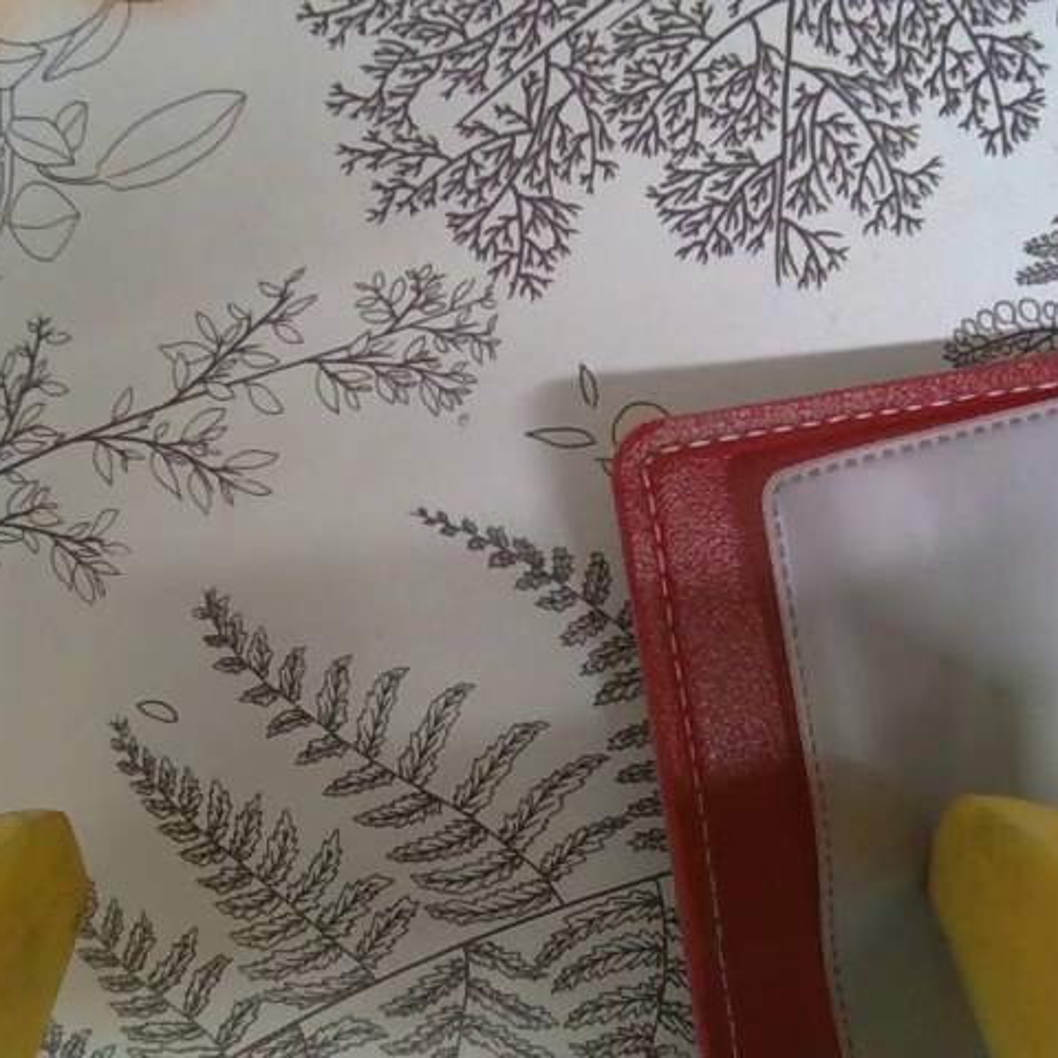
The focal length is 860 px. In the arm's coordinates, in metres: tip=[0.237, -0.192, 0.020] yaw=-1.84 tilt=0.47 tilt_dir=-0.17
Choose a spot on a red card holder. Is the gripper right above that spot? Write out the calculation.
Red card holder: at (702, 730)
Going straight down, the gripper lands at: (507, 819)
Gap right in the picture ≈ 0.022 m
Gap up in the picture ≈ 0.012 m
Picture right, in the arm's axes = (cos(yaw), sin(yaw)) = (cos(-1.84), sin(-1.84)) = (-0.266, -0.964)
Picture up, in the arm's axes = (-sin(yaw), cos(yaw)) = (0.964, -0.266)
Move = gap right · picture right + gap up · picture up = 0.022 · (-0.266, -0.964) + 0.012 · (0.964, -0.266) = (0.006, -0.024) m
Goal = tip + move = (0.237, -0.192) + (0.006, -0.024) = (0.243, -0.216) m
Length of the move = √(0.006² + (-0.024)²) = 0.025 m
Lined up (within 0.02 m)? 0.025 ≥ 0.02, so no
